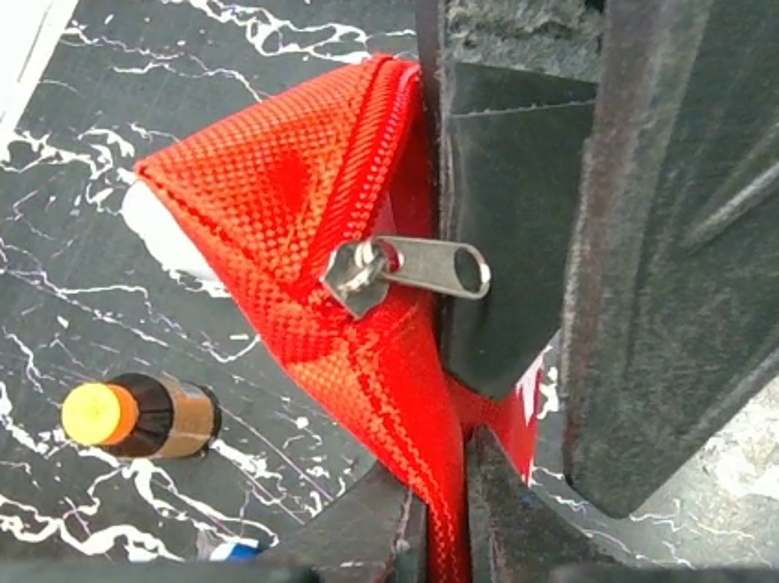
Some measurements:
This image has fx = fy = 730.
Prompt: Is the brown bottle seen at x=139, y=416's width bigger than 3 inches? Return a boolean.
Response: False

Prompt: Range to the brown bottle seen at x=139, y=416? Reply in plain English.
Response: It's about 13.8 inches away.

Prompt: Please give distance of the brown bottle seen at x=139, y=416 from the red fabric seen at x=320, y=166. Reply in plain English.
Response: Approximately 11.8 inches.

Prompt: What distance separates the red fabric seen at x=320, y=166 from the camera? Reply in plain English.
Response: The depth is 3.6 inches.

